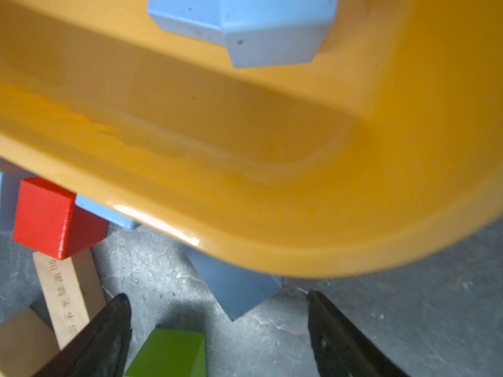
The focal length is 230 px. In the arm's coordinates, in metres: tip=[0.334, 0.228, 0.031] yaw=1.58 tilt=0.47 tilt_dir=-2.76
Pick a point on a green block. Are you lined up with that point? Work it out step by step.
Green block: at (170, 355)
Going straight down, the gripper lands at: (222, 293)
Offset right in the picture: about -0.025 m
Offset up in the picture: about -0.032 m
Picture right, in the arm's axes = (cos(yaw), sin(yaw)) = (cos(1.58), sin(1.58)) = (-0.009, 1.000)
Picture up, in the arm's axes = (-sin(yaw), cos(yaw)) = (-1.000, -0.009)
Move = offset right * picture right + offset up * picture up = -0.025 * (-0.009, 1.000) + (-0.032) * (-1.000, -0.009) = (0.032, -0.025) m
New position = tip + move = (0.334, 0.228) + (0.032, -0.025) = (0.366, 0.203) m
Distance to move = sqrt(0.032^2 + (-0.025)^2) = 0.041 m
Lined up (within 0.02 m)? 0.041 >= 0.02, so no
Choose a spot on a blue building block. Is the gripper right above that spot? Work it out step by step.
Blue building block: at (239, 287)
Going straight down, the gripper lands at: (222, 293)
Offset right in the picture: about 0.008 m
Offset up in the picture: about 0.003 m
Picture right, in the arm's axes = (cos(yaw), sin(yaw)) = (cos(1.58), sin(1.58)) = (-0.009, 1.000)
Picture up, in the arm's axes = (-sin(yaw), cos(yaw)) = (-1.000, -0.009)
Move = offset right * picture right + offset up * picture up = 0.008 * (-0.009, 1.000) + 0.003 * (-1.000, -0.009) = (-0.003, 0.008) m
New position = tip + move = (0.334, 0.228) + (-0.003, 0.008) = (0.331, 0.236) m
Distance to move = sqrt((-0.003)^2 + 0.008^2) = 0.009 m
Lined up (within 0.02 m)? 0.009 < 0.02, so yes
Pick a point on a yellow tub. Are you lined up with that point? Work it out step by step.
Yellow tub: at (59, 76)
Going straight down, the gripper lands at: (222, 293)
Offset right in the picture: about -0.093 m
Offset up in the picture: about 0.100 m
Picture right, in the arm's axes = (cos(yaw), sin(yaw)) = (cos(1.58), sin(1.58)) = (-0.009, 1.000)
Picture up, in the arm's axes = (-sin(yaw), cos(yaw)) = (-1.000, -0.009)
Move = offset right * picture right + offset up * picture up = -0.093 * (-0.009, 1.000) + 0.100 * (-1.000, -0.009) = (-0.099, -0.094) m
New position = tip + move = (0.334, 0.228) + (-0.099, -0.094) = (0.235, 0.134) m
Distance to move = sqrt((-0.099)^2 + (-0.094)^2) = 0.137 m
Lined up (within 0.02 m)? 0.137 >= 0.02, so no
